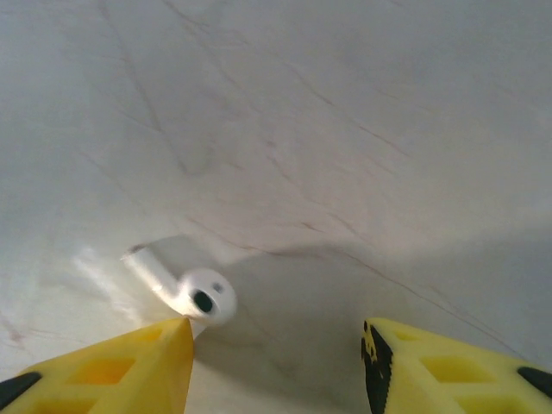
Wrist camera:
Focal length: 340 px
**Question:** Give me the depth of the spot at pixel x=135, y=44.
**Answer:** 9.6 centimetres

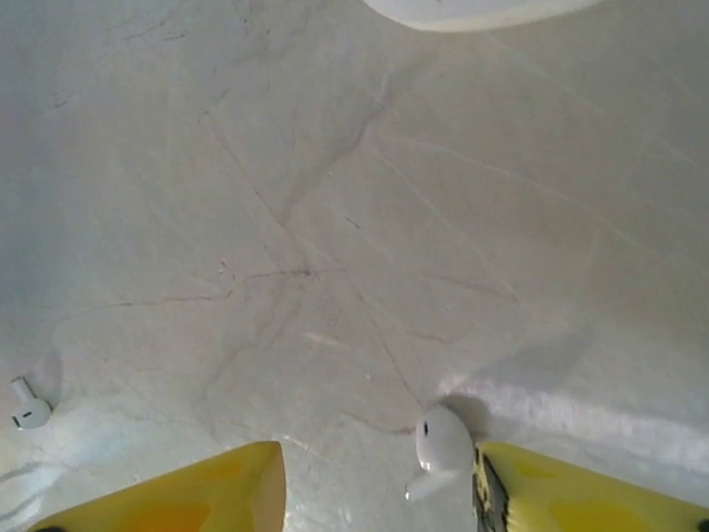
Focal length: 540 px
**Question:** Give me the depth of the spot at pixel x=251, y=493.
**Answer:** 7.2 centimetres

